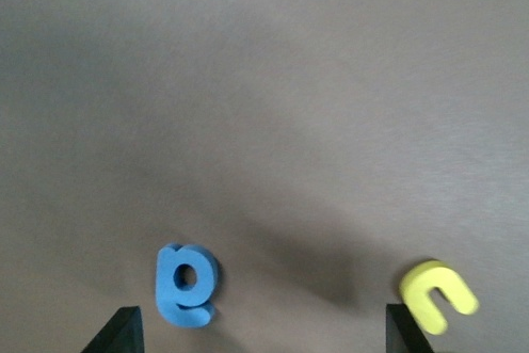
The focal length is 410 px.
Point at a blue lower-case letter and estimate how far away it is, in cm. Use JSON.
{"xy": [185, 305], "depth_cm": 16.9}
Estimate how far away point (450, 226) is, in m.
0.165
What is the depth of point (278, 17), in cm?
16.2
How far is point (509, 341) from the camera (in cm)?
16.8
